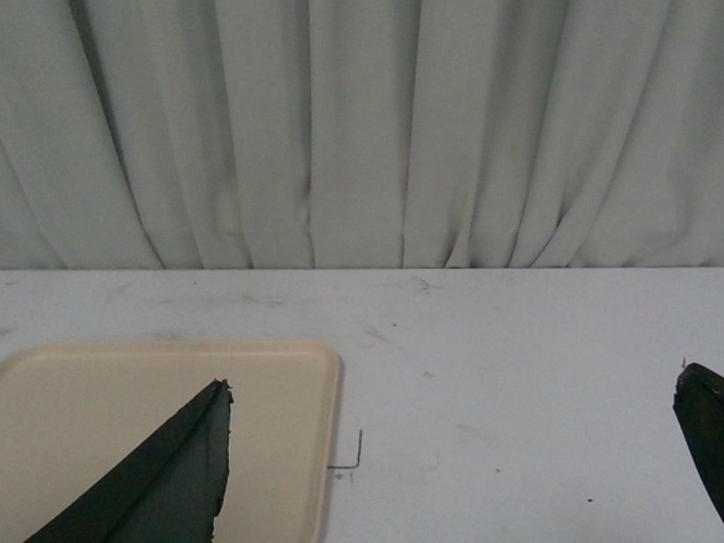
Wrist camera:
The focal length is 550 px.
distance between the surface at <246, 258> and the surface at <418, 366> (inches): 9.9
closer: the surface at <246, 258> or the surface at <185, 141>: surface at <185, 141>
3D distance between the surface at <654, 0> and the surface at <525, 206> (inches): 8.5
